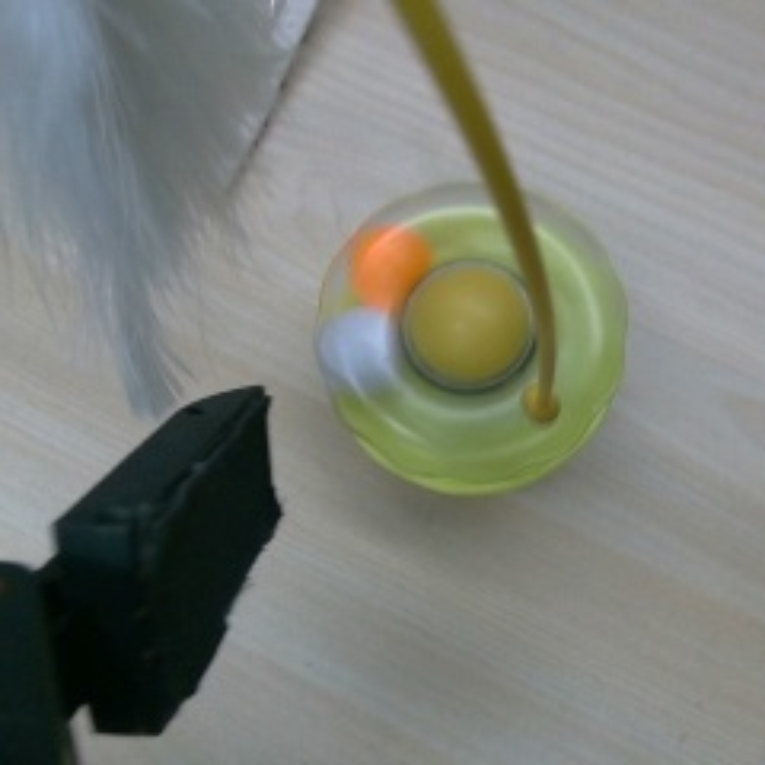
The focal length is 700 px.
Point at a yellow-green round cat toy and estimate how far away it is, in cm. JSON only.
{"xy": [479, 339], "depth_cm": 17.9}
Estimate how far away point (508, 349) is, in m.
0.18
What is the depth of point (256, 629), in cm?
22.2
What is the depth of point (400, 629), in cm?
22.4
